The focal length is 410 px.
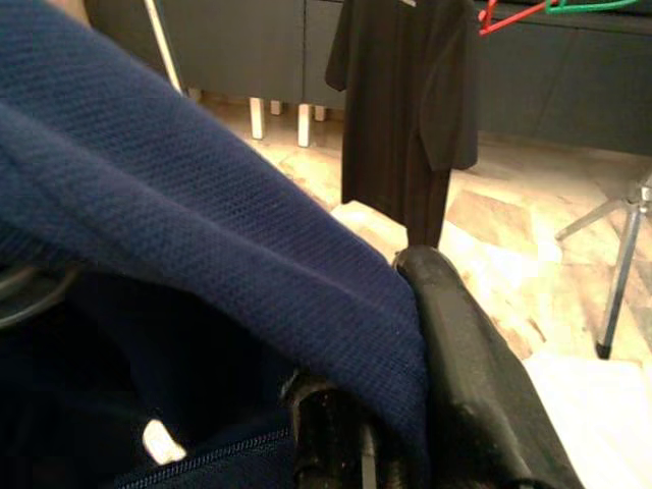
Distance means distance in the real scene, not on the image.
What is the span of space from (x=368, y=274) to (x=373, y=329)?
1.0 centimetres

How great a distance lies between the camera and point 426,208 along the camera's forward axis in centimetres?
85.5

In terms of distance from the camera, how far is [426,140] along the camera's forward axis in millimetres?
729

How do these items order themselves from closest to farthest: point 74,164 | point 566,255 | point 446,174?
point 74,164, point 446,174, point 566,255

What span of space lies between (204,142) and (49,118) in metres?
0.02

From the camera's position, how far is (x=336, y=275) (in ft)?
0.20

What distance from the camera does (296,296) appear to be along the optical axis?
0.182 feet

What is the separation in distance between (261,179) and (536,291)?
115.5 centimetres

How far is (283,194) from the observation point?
0.211 feet

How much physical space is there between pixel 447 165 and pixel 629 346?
674mm

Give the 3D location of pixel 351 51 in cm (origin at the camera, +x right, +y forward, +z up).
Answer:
(5.2, 84.7, 39.2)

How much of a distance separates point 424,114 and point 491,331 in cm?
69.6

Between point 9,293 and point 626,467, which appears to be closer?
point 9,293

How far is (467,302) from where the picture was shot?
70 millimetres

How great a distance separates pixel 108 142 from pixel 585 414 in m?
1.04

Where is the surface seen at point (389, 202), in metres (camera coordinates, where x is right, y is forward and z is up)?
(0.157, 1.029, 0.096)

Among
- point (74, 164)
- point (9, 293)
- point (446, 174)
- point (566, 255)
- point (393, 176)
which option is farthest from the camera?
point (566, 255)

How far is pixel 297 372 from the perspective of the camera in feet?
0.20

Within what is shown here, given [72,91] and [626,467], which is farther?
[626,467]

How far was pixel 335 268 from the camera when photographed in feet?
0.21

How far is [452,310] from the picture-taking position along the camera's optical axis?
67 mm

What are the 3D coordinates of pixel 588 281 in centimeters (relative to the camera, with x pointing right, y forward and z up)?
(70.5, 110.4, -11.1)

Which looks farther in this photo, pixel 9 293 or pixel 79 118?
pixel 9 293
